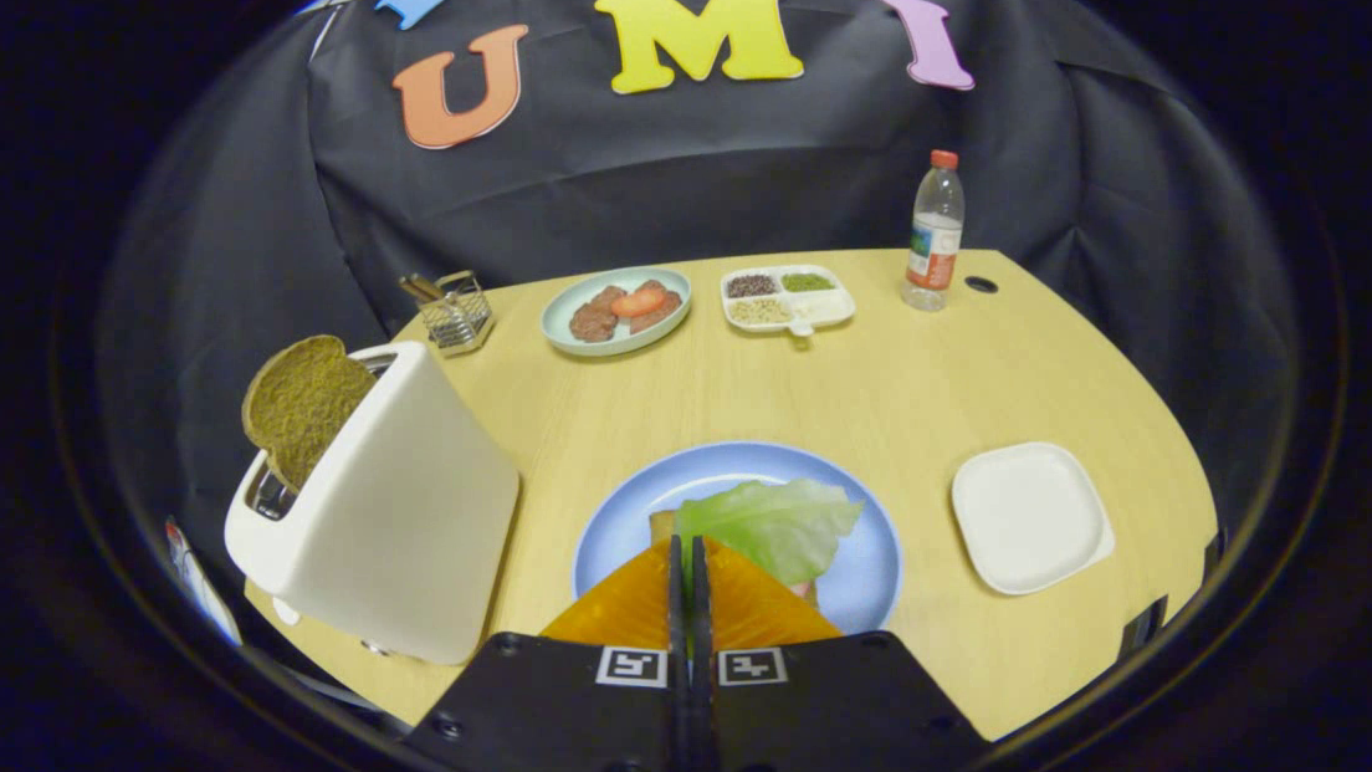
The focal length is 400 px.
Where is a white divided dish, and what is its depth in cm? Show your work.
Position in the image: (815, 307)
Edge pixels: (721, 300), (853, 300)
Apparent span = 853 - 721 = 132 px
Real span ≈ 17.3 cm
Depth = focal length · real span / apparent span = 400 · 17.3 / 132 = 52.4 cm
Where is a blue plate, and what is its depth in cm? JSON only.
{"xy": [699, 473], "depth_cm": 30.0}
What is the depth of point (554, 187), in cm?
66.8
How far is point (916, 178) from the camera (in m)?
0.656
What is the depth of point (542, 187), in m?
0.664
